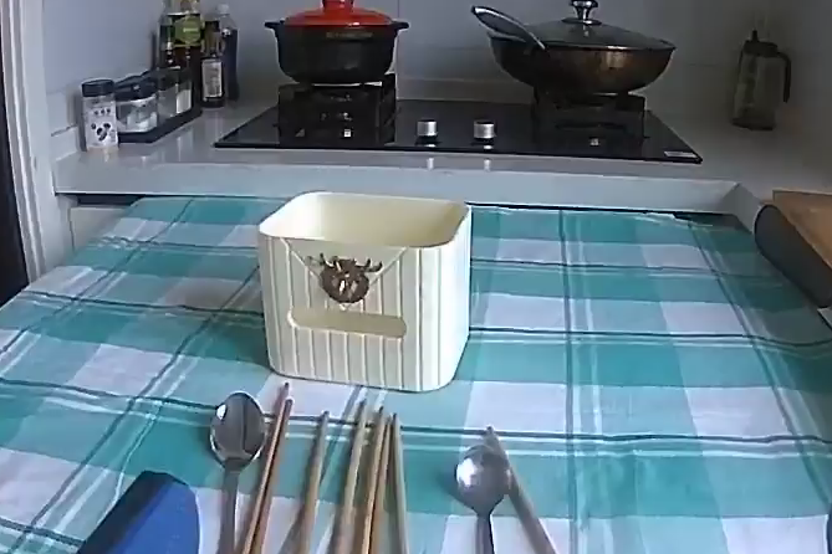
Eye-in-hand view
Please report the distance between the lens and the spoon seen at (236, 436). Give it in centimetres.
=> The depth is 50.7 cm.
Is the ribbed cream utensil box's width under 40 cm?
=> yes
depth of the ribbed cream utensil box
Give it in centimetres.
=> Approximately 57.4 cm.
